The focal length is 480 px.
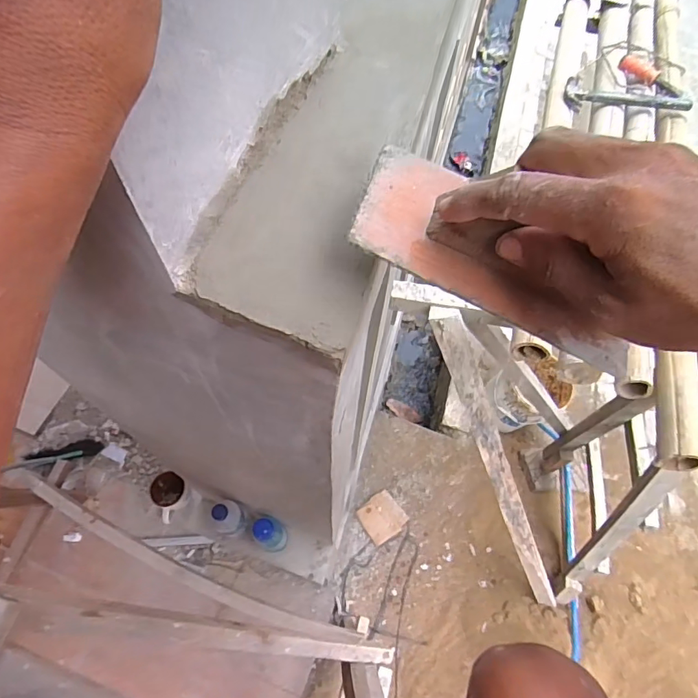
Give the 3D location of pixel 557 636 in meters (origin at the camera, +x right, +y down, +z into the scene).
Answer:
(0.672, 0.927, 1.547)

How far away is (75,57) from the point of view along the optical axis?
11.8cm

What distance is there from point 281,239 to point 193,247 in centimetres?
5.1

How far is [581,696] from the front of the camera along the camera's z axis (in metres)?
0.300

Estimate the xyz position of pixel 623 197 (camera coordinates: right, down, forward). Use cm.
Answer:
(10.1, -5.6, 17.5)

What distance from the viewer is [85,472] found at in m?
1.789

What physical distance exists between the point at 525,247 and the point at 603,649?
1874 mm

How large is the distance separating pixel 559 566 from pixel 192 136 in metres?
2.013

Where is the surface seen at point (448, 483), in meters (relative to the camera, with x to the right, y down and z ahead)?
(0.411, 0.556, 1.974)

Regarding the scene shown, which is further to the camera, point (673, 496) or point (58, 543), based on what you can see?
point (673, 496)

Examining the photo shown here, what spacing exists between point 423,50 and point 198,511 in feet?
3.480

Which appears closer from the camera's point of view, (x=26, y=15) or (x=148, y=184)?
(x=26, y=15)

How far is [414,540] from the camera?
182.2 cm

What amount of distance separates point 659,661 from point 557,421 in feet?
2.724

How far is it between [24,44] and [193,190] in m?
0.133

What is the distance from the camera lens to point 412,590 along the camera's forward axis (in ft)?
5.617

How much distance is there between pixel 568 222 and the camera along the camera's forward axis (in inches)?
7.46

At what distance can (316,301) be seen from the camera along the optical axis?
10.54 inches

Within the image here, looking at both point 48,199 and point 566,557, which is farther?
point 566,557

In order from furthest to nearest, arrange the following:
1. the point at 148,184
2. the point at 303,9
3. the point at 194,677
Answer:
the point at 194,677 → the point at 303,9 → the point at 148,184

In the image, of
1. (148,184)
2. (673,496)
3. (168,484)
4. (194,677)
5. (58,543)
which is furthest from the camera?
(673,496)

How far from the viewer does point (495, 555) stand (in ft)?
5.840

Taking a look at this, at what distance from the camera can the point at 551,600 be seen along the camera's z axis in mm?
1595
